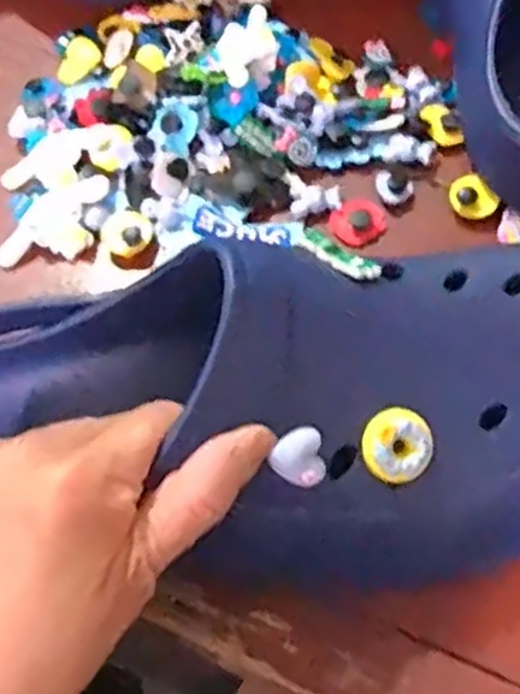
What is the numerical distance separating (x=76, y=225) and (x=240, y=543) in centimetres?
18.1

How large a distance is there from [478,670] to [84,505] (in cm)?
15.4

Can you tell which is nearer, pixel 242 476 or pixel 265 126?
pixel 242 476

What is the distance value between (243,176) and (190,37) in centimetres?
9.9

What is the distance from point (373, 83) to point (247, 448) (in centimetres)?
26.1

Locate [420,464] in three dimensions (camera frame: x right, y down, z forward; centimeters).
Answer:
(5.4, 3.9, 26.3)

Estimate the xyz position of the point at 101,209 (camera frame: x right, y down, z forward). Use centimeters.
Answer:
(-7.6, -6.8, 39.9)

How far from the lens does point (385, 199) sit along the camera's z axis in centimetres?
38.9

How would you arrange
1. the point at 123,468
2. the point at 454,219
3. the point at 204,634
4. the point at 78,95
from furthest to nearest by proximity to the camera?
the point at 78,95, the point at 454,219, the point at 204,634, the point at 123,468

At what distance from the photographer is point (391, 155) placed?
1.301 feet

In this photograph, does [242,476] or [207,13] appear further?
[207,13]

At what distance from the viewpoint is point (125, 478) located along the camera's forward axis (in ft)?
0.784

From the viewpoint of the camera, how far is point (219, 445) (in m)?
0.242

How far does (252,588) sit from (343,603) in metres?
0.035

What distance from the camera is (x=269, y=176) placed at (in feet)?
1.312

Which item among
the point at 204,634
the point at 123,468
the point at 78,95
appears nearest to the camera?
the point at 123,468

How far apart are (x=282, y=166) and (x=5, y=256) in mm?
142

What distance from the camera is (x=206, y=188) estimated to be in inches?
15.71

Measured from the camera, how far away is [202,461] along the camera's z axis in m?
0.243

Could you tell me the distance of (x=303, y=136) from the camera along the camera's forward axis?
0.403m

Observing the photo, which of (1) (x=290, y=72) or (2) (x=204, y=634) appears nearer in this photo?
(2) (x=204, y=634)

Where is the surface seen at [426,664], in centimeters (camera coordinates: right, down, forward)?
(6.1, 11.4, 28.4)

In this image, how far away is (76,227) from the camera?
0.398 m
